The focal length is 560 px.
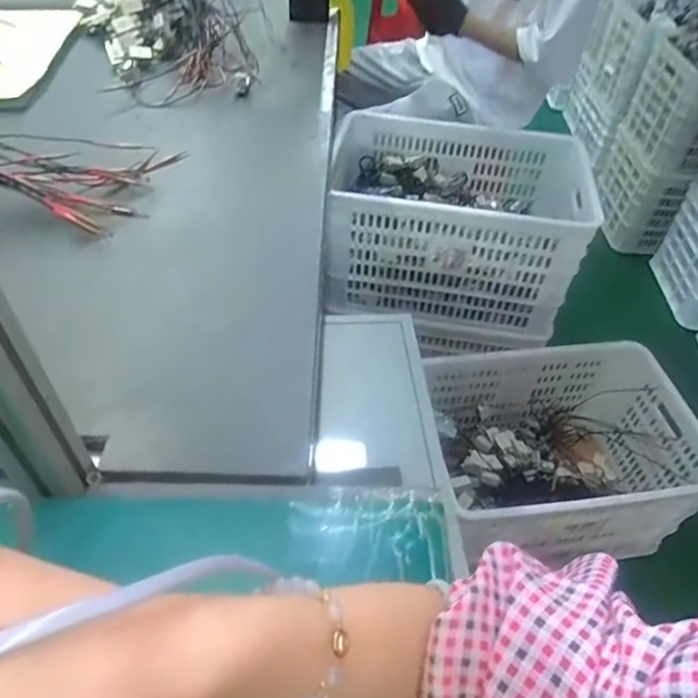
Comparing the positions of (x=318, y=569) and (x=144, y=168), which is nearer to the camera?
(x=318, y=569)

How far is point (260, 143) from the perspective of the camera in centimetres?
83.3

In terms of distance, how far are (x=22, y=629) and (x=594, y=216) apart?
42.67 inches

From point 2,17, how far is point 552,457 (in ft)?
4.71

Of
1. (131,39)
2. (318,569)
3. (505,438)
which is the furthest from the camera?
(505,438)

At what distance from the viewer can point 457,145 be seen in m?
1.31

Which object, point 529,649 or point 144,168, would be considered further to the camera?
point 144,168

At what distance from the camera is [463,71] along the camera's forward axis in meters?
1.35

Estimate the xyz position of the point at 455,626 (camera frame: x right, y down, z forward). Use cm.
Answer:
(5.0, 13.2, 26.6)

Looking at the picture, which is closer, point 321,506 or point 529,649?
point 529,649

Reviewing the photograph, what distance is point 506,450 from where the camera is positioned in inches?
47.59

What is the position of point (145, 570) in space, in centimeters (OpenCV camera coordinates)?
(-14.3, 15.6, 39.4)

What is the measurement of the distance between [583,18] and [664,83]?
63.1 cm

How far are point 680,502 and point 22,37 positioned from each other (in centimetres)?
147.3

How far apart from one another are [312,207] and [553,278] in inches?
22.90

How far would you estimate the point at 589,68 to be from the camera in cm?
192.7

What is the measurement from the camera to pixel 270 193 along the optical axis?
0.73 metres

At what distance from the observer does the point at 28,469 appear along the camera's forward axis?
404 millimetres

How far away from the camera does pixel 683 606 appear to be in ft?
5.51

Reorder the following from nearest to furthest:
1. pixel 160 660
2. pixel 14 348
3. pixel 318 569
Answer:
pixel 160 660
pixel 14 348
pixel 318 569

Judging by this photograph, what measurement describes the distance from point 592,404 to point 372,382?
26.56 inches

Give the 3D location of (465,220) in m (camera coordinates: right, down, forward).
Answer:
(0.215, -0.236, 1.030)

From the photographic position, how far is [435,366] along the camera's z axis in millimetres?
1194
